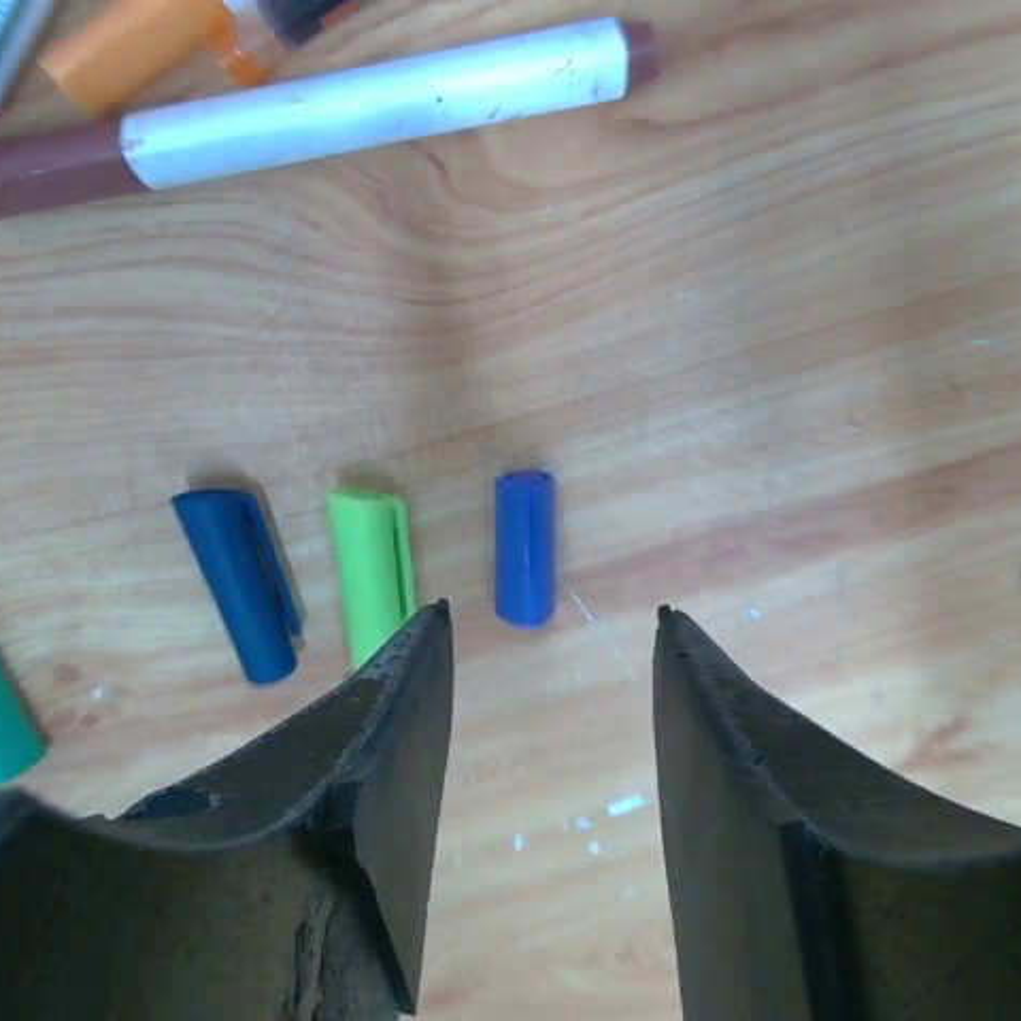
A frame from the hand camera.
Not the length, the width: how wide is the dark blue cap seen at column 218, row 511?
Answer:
1.4 cm
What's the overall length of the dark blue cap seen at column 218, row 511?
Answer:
4.0 cm
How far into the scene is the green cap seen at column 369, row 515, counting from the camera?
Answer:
17.6 cm
